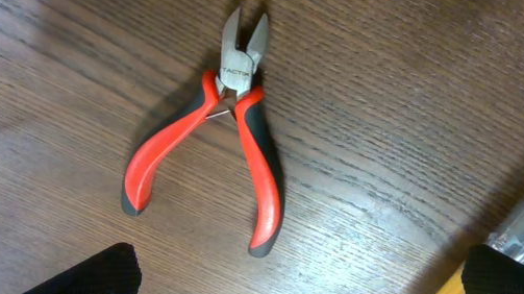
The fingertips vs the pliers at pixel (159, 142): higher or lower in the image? lower
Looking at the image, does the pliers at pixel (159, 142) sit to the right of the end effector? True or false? false
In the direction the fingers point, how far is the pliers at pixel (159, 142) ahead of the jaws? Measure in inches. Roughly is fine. 2
